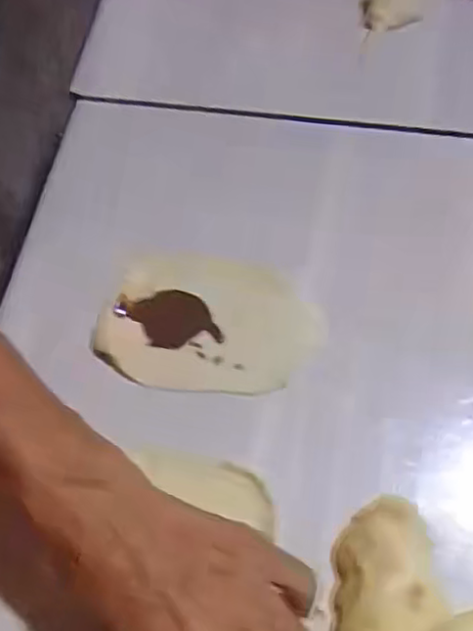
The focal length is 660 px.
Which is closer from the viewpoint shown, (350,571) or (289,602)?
(289,602)

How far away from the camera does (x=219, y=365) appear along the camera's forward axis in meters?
0.42

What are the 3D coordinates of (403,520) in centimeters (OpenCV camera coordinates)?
(8.9, 11.0, 35.4)

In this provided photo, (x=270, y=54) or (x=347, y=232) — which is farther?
(x=270, y=54)

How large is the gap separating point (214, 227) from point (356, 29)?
229mm

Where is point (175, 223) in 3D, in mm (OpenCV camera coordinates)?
(-60, -89, 637)

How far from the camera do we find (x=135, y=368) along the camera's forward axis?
423 mm

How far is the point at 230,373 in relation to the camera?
42.3 cm

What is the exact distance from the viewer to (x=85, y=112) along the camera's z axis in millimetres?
556

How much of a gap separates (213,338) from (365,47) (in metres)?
0.38

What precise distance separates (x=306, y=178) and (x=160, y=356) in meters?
0.23

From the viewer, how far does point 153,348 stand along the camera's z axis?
0.43 meters

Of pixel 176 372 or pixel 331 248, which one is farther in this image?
pixel 331 248

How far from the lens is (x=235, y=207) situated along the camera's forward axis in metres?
0.61

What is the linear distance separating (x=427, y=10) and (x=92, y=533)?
539mm

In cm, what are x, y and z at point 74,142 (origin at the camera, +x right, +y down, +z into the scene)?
(-14.5, -15.5, 58.4)

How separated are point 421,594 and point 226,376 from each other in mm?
167

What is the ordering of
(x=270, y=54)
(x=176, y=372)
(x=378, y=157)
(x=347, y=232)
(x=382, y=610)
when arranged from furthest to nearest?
(x=270, y=54)
(x=347, y=232)
(x=378, y=157)
(x=176, y=372)
(x=382, y=610)

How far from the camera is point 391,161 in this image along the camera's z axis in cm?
54.1

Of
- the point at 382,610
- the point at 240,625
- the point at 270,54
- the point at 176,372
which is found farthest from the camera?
the point at 270,54

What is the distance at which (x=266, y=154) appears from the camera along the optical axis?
55.6 centimetres

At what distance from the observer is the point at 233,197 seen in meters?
0.60
